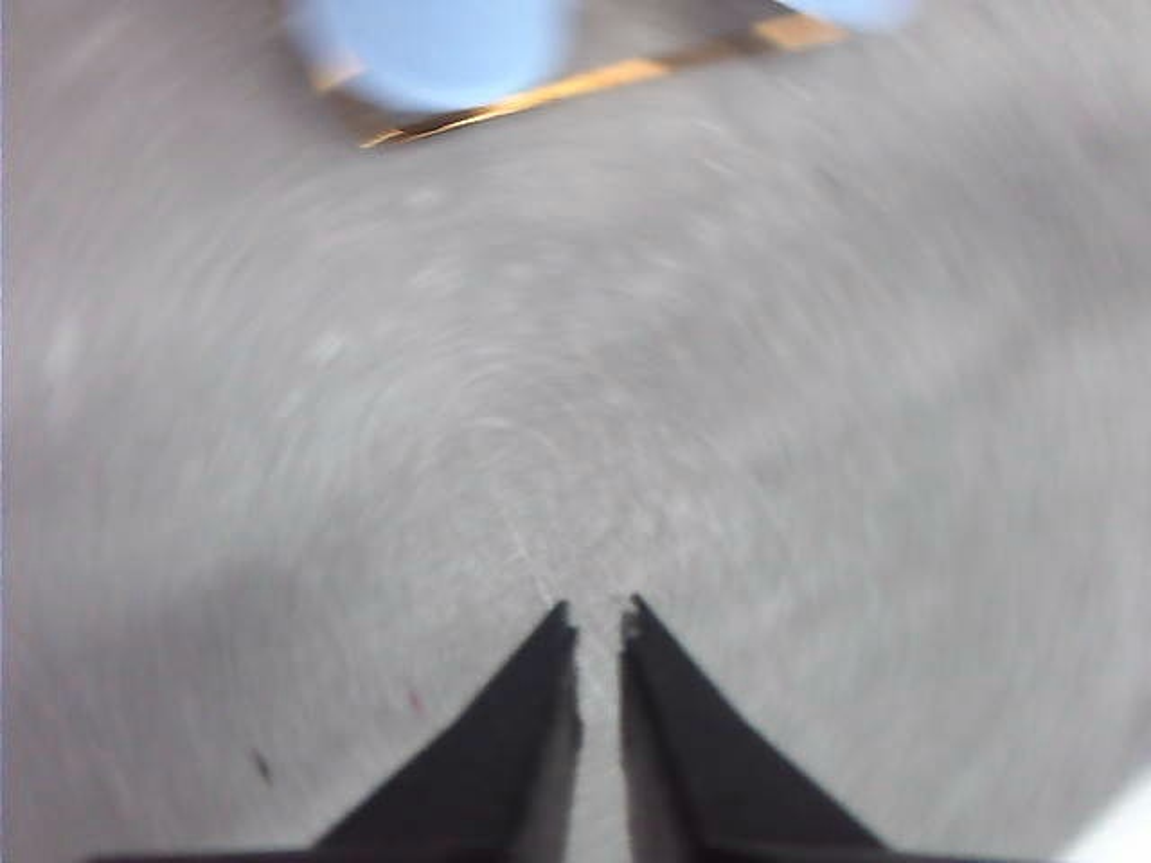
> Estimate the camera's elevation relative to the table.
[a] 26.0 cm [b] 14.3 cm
[a] 26.0 cm
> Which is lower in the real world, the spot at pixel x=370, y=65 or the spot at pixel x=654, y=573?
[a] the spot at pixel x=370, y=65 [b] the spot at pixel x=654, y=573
[b] the spot at pixel x=654, y=573
